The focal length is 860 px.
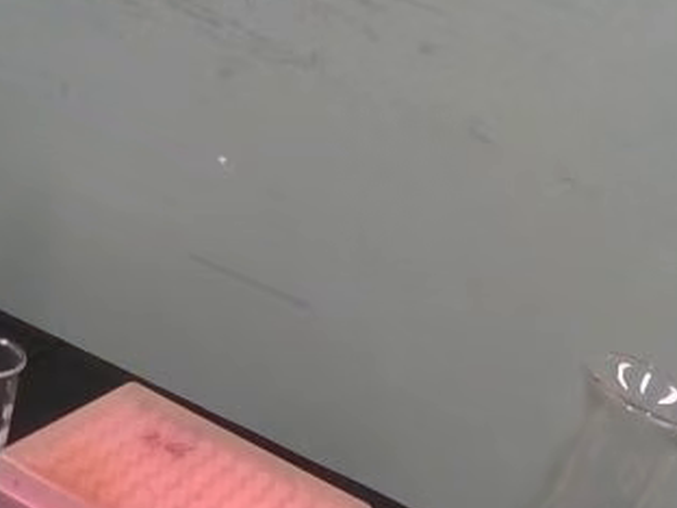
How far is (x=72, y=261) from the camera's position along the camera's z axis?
30.46 inches

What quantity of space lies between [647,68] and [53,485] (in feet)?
1.580

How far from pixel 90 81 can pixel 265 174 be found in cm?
17.2

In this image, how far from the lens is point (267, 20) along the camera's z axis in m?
0.672

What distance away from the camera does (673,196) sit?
60.2cm

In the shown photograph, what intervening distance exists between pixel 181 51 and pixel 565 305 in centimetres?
35.8

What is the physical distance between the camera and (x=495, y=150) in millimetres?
635

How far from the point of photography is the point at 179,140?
715mm

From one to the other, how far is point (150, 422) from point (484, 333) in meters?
0.384

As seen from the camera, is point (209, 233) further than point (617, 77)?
Yes

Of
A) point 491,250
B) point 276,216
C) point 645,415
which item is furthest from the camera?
point 276,216

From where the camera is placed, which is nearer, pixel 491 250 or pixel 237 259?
pixel 491 250

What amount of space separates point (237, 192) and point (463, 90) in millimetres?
199

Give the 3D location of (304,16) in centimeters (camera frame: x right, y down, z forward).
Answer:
(-2.5, -17.4, 66.2)

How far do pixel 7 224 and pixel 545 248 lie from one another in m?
0.481

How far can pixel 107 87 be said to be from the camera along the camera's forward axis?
28.58 inches

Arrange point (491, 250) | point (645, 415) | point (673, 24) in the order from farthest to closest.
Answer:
point (491, 250) → point (673, 24) → point (645, 415)

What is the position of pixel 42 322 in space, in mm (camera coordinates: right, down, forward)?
(-279, 65, 800)

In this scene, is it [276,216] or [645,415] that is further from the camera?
[276,216]

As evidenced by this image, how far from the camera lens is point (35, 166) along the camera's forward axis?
2.509 ft

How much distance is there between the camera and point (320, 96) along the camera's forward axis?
670mm

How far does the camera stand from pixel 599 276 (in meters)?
0.627

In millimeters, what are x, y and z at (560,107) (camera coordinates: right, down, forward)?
(155, -101, 615)
